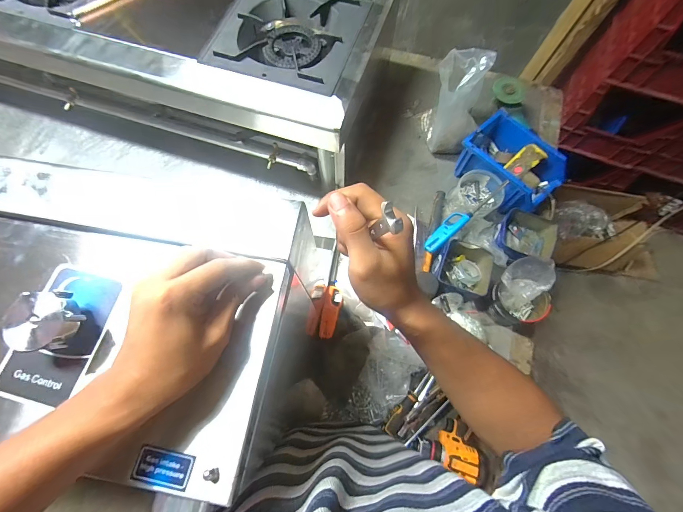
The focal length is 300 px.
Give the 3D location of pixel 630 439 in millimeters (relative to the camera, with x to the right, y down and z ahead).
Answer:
(1375, 875, 1407)

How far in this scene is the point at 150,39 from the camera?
0.642 meters

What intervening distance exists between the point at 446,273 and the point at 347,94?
478 millimetres

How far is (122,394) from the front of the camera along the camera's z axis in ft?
0.656

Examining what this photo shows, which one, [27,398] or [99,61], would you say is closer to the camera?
[27,398]

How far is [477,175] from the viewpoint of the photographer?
2.684 ft

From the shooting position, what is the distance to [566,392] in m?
1.406

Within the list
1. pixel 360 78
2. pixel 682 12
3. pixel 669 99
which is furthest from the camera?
pixel 669 99

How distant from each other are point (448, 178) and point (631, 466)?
5.495 feet

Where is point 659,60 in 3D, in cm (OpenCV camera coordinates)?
(106.3, -65.5, 98.6)

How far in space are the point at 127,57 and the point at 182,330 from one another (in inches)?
28.68

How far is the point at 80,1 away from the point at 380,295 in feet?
3.352

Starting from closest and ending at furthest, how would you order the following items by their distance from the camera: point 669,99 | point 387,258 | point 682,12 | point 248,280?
point 387,258
point 248,280
point 682,12
point 669,99

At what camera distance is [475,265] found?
2.482 feet

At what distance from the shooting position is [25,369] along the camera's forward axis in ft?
0.862

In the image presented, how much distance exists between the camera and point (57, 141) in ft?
3.117

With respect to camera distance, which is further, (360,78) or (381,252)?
(360,78)

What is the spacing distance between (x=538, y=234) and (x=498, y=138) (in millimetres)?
294

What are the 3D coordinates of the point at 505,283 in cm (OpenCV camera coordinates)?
(36.8, 6.2, 66.1)

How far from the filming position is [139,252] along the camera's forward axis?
30.5 cm

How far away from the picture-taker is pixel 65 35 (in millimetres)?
662

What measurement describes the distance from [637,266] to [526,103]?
49.76 inches

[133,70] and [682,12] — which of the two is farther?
[682,12]
